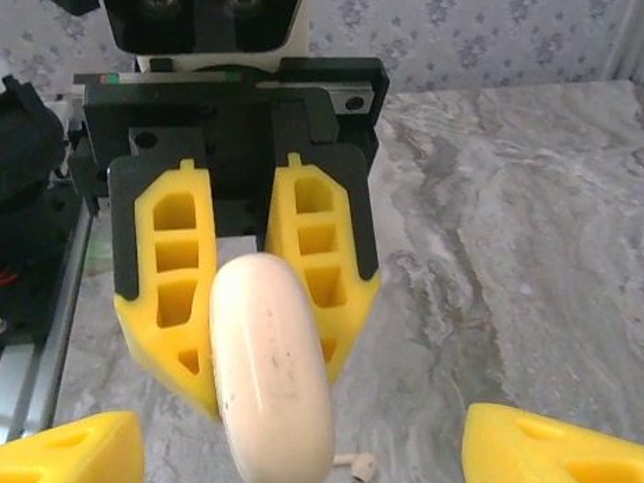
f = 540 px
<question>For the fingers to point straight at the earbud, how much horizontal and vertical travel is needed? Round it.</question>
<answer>Right: 4 centimetres, then down: 19 centimetres</answer>
